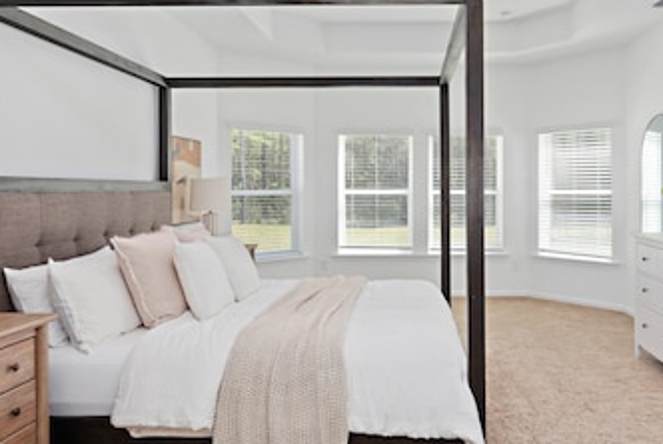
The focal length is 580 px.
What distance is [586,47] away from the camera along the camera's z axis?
5487 mm

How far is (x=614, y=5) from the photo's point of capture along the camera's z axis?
4.22 metres

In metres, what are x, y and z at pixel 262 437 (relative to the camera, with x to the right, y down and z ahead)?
(-0.26, 0.87, 2.47)

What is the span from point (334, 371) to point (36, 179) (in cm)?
186

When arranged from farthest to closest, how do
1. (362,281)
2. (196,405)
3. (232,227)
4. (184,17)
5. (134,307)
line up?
(232,227), (184,17), (362,281), (134,307), (196,405)

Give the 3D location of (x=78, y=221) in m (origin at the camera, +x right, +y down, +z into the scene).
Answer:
(-1.34, -0.01, 3.42)

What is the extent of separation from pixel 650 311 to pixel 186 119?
13.0 ft

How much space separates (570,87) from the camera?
586 centimetres

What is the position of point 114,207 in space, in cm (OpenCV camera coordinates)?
(-129, -10, 381)

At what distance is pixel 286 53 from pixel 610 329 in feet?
13.3

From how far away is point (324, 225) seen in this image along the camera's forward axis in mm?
6493

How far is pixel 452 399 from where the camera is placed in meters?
2.39

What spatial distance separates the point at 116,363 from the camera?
2644mm

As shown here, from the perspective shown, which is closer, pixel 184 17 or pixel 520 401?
pixel 520 401

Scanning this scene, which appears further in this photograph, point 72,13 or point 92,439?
point 72,13

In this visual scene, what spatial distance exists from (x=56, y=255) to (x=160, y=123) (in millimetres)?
1634

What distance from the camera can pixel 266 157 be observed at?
20.5 ft

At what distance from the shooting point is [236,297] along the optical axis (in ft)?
11.7

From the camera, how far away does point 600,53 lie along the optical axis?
5594 millimetres

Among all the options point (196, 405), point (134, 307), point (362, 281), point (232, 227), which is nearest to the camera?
point (196, 405)

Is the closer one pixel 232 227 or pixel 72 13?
pixel 72 13

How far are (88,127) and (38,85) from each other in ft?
1.55

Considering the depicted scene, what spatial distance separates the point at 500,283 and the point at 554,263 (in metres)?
0.65
